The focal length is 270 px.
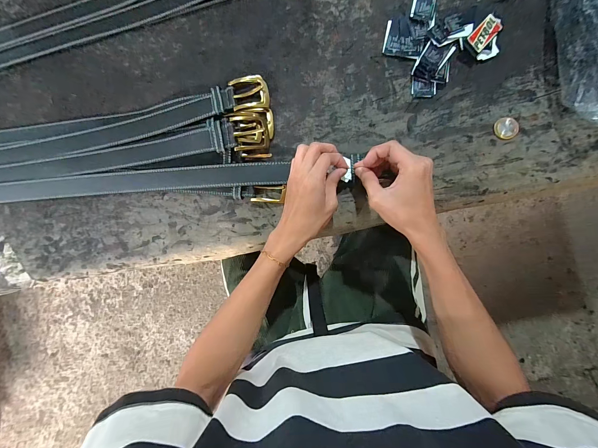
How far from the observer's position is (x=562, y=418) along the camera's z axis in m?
0.254

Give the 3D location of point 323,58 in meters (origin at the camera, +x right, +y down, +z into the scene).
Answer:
(0.036, -0.246, 0.392)

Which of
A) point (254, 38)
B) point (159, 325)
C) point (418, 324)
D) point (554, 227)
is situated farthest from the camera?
point (159, 325)

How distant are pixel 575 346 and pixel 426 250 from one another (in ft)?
4.280

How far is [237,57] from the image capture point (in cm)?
41.1

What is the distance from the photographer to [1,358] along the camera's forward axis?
1.338m

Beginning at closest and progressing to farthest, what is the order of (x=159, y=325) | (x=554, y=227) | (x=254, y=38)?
1. (x=254, y=38)
2. (x=554, y=227)
3. (x=159, y=325)

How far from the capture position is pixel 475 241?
3.601 ft

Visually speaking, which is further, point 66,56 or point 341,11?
point 66,56

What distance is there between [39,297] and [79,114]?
1.348 metres

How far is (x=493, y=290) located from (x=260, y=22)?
4.137 feet

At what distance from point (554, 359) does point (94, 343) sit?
2020 millimetres

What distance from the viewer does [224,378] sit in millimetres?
340

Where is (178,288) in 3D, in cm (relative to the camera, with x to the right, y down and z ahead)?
(-56.3, 30.2, 123.5)

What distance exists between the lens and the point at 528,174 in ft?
1.152

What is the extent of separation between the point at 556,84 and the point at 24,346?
83.48 inches

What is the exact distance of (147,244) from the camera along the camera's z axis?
420mm

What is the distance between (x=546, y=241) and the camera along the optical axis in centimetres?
105.2

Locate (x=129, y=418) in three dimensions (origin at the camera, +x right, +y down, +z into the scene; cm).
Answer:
(-16.5, 19.1, 26.0)

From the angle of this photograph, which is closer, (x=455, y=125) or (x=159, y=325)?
(x=455, y=125)

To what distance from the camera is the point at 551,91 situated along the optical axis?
350mm

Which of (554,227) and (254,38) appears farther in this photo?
(554,227)

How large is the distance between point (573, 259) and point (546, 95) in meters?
1.046
